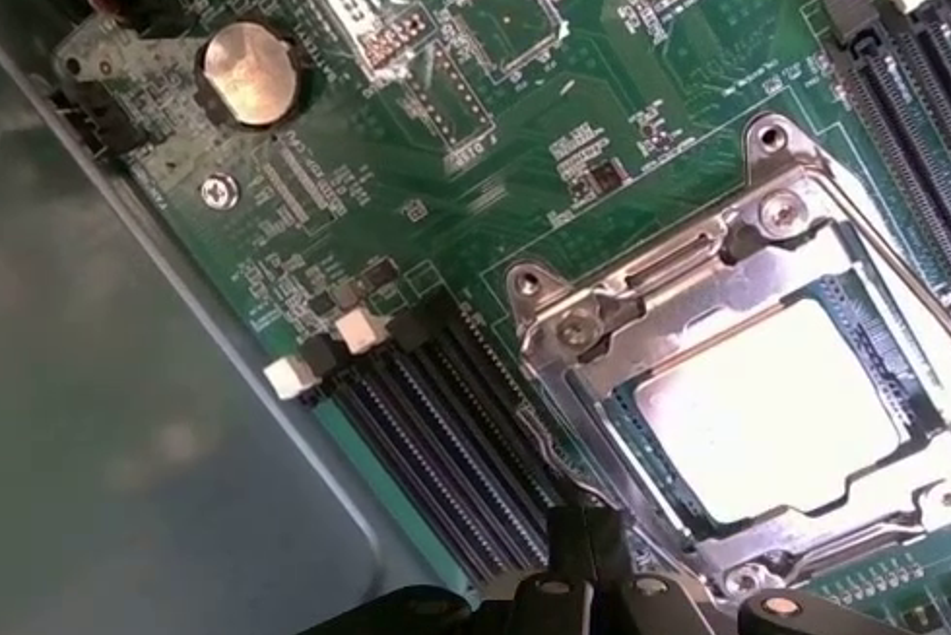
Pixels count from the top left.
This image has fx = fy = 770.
If the cpu is nudged a bit to the left in the camera view, does the horizontal gap between it and the round silver coin battery at [251, 76] shrink? -> Yes
Which way should a virtual pan shift the view, left or right, so that the cpu drifts toward the edge? -> Left
What sign is the green motherboard at [647, 33]'s horizontal offset from centre if rightward counts as positive, positive or negative? -> Positive
When the green motherboard at [647, 33] is dragged toward the photo's centre, which side of it leads, left or right? -> Left
